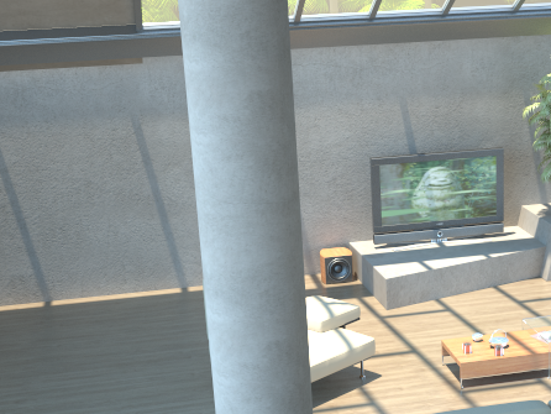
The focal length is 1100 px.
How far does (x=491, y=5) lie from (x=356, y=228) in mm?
3133

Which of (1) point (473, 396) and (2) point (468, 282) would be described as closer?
(1) point (473, 396)

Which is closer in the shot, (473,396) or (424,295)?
(473,396)

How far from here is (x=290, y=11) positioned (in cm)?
1091

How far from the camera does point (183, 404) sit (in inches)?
374

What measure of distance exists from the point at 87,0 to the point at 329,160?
3563 millimetres

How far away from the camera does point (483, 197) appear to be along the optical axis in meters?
12.7

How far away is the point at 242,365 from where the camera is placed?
4.08m

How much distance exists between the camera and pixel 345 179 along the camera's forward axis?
12806 millimetres

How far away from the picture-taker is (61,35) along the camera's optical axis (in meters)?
10.8

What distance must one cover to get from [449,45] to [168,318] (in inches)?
175

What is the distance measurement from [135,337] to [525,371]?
405 centimetres

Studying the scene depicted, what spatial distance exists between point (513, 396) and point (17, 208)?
601cm

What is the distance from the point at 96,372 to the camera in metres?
10.4

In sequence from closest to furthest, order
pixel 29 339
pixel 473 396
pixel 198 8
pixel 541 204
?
pixel 198 8 → pixel 473 396 → pixel 29 339 → pixel 541 204

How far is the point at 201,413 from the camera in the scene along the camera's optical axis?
9.29m

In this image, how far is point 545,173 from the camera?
12.3m

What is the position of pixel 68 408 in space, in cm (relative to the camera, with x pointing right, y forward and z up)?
(-178, 961, -175)

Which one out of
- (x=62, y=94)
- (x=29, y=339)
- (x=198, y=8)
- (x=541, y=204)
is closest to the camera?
(x=198, y=8)

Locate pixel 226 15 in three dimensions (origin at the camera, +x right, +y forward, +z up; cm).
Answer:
(-16, 379, 64)

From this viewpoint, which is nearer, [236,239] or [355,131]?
[236,239]

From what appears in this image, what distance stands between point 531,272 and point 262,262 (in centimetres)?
884

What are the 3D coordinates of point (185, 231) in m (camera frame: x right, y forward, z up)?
(-1.01, 12.68, -0.29)
